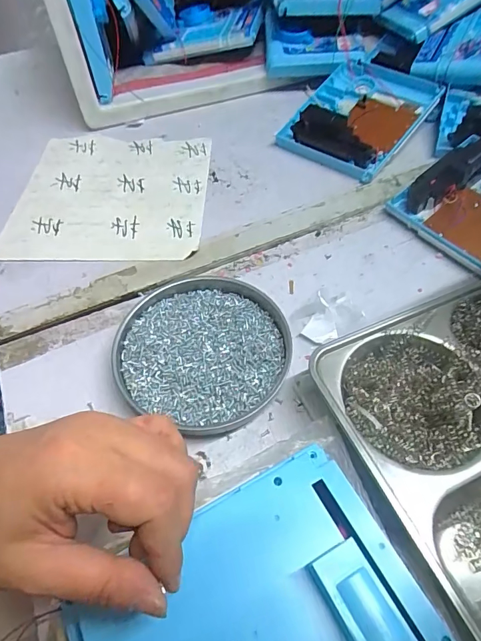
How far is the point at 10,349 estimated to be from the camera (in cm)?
35.5

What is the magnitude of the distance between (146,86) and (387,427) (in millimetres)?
534

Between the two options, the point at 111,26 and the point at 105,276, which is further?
the point at 111,26

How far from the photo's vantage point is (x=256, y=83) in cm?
58.6

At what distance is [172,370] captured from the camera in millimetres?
330

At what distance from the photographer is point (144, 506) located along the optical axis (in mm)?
165

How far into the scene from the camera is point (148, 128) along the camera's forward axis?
0.56 meters

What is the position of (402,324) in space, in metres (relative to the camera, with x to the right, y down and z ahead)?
(0.121, 0.003, 0.309)

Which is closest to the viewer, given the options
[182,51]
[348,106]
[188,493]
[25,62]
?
[188,493]

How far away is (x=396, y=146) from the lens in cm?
46.5

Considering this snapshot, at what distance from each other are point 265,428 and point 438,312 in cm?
15.8

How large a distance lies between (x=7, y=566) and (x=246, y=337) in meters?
0.22

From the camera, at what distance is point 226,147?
516 mm

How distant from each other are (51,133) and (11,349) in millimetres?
340

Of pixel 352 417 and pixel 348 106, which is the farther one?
pixel 348 106

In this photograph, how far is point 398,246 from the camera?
16.34 inches

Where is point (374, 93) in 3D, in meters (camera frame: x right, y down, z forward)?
(0.169, -0.287, 0.524)

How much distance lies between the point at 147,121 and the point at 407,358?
0.46 m

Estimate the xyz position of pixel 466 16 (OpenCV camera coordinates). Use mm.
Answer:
(287, -385, 525)

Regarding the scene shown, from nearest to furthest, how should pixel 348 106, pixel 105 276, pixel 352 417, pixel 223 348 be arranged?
pixel 352 417
pixel 223 348
pixel 105 276
pixel 348 106

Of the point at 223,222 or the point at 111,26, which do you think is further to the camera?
the point at 111,26

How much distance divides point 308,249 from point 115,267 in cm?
19.1

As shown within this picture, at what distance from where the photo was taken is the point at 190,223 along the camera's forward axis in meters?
0.43
